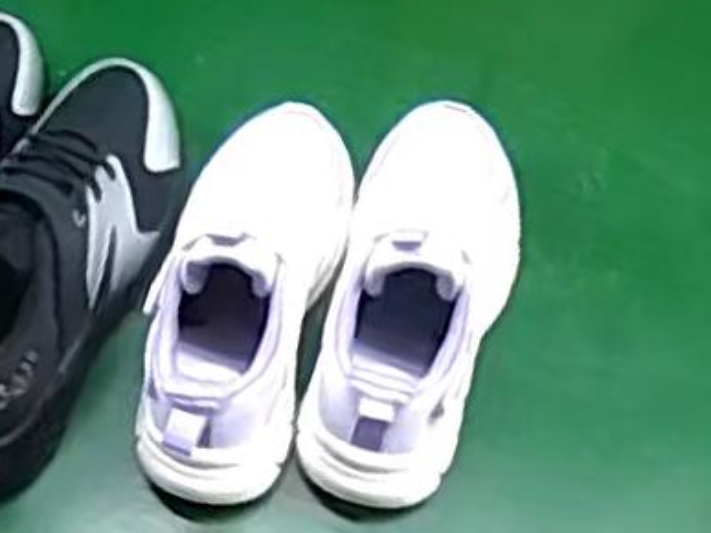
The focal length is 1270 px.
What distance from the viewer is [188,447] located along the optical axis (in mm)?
577

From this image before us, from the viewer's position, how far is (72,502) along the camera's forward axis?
0.658 m

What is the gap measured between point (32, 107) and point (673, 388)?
386 mm

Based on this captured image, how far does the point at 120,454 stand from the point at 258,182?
16.7 centimetres

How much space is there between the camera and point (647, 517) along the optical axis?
2.200 ft

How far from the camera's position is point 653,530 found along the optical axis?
66.7 cm

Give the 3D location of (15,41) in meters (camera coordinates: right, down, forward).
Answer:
(-0.199, -0.133, 0.728)

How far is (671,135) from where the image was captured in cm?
81.8

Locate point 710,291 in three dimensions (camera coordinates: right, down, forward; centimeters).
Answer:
(18.8, 1.4, 73.6)

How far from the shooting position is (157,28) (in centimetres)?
81.7

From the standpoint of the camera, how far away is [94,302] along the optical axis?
2.155ft

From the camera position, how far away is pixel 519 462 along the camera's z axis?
678 mm

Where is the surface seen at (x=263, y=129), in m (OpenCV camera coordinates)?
(-0.052, -0.077, 0.714)

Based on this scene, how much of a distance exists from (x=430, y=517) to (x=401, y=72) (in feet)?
0.924

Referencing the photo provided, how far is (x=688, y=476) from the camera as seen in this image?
0.683 m

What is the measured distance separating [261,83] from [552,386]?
255 mm
